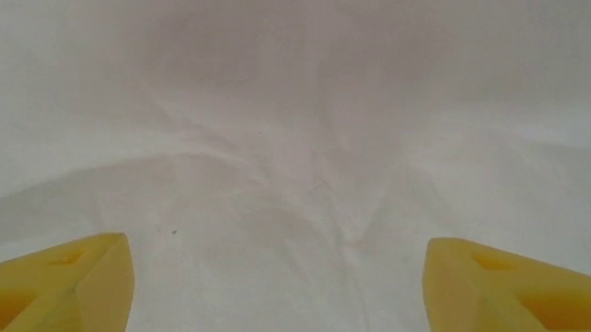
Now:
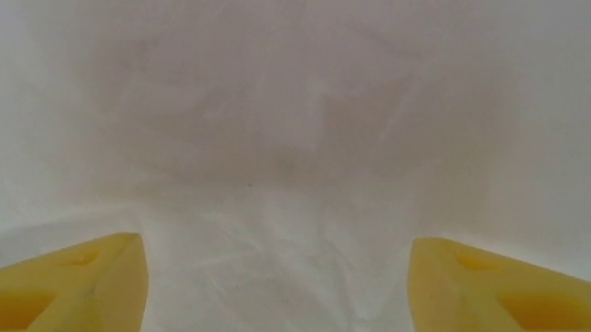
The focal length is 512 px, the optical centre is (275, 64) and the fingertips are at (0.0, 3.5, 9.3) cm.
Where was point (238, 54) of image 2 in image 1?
[252, 29]
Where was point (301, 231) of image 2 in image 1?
[300, 171]
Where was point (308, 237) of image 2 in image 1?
[306, 176]
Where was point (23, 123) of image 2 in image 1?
[81, 84]
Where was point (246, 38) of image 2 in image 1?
[259, 16]
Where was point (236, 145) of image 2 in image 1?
[249, 100]
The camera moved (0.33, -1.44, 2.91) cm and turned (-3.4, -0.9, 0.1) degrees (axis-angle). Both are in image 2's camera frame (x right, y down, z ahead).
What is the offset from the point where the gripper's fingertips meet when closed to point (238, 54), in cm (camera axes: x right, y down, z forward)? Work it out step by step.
Match in image 1: (252, 29)
Lens distortion: small
With the camera's turn undone = (252, 29) rotated by (3.4, 0.9, -0.1) degrees = (260, -2)
Disparity in y = -2 - 54 = -56 px
Pixels from centre = -2 - 64 = -66 px
Depth = (focal length · move down - pixels from centre · move ahead) / disparity = (512 · (-1.44) - (-66) · 2.91) / (-56) = (-737.28 - (-192.06)) / (-56) = -545.22 / (-56) = 9.7 cm
Right of the camera = (x - centre x) · depth / focal length = (238 - 275) · 9.7 / 512 = -0.7 cm
Down from the camera = (y - centre y) · depth / focal length = (54 - 64) · 9.7 / 512 = -0.2 cm
From the fingertips = (right, down, depth) - fingertips = (-0.7, -0.2, 9.7) - (0.0, 3.5, 9.3) = (-0.7, -3.7, 0.4) cm
Between the fingers? no
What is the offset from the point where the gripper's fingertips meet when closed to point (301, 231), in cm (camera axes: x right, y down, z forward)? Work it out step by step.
Match in image 1: (300, 171)
Lens distortion: small
With the camera's turn undone = (300, 171) rotated by (3.4, 0.9, -0.1) degrees = (308, 140)
Disparity in y = 140 - 231 = -91 px
Pixels from centre = 140 - 64 = 76 px
Depth = (focal length · move down - pixels from centre · move ahead) / disparity = (512 · (-1.44) - 76 · 2.91) / (-91) = (-737.28 - 221.16) / (-91) = -958.44 / (-91) = 10.5 cm
Right of the camera = (x - centre x) · depth / focal length = (301 - 275) · 10.5 / 512 = 0.5 cm
Down from the camera = (y - centre y) · depth / focal length = (231 - 64) · 10.5 / 512 = 3.4 cm
From the fingertips = (right, down, depth) - fingertips = (0.5, 3.4, 10.5) - (0.0, 3.5, 9.3) = (0.5, -0.1, 1.2) cm
Between the fingers? maybe
